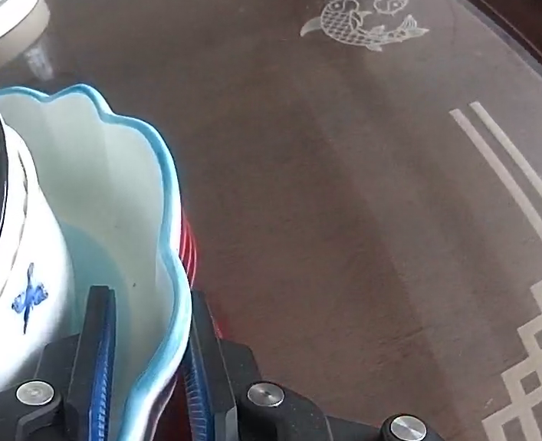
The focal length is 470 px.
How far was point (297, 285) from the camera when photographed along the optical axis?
0.199 meters

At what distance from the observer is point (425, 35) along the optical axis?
282mm

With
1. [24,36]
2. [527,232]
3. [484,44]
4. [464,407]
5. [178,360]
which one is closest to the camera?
[178,360]

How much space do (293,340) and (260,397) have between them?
0.106 meters

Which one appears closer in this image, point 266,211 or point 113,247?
point 113,247

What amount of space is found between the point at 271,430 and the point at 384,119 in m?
0.201

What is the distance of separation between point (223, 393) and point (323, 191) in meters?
0.153

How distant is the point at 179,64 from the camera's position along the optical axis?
11.63 inches

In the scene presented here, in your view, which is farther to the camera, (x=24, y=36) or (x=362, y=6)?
(x=24, y=36)

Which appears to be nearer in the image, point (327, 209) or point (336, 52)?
point (327, 209)

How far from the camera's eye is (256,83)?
27.4cm

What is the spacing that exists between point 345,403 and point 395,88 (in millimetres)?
172

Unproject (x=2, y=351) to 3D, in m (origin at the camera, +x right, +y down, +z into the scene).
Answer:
(-0.051, 0.027, 0.080)

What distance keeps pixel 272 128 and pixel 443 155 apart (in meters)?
0.092

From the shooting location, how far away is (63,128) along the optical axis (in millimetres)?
136

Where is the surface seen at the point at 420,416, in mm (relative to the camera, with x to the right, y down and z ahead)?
(60, 72, 162)

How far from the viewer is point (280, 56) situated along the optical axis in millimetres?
286

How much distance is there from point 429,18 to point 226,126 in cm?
16.5

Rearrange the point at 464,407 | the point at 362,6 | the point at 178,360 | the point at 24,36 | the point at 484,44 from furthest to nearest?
the point at 24,36
the point at 362,6
the point at 484,44
the point at 464,407
the point at 178,360

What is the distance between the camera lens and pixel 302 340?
0.185 metres

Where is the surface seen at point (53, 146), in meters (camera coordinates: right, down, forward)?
(-0.068, -0.023, 0.137)

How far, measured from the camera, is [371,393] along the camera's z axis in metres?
0.170

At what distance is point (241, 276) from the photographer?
0.669 ft
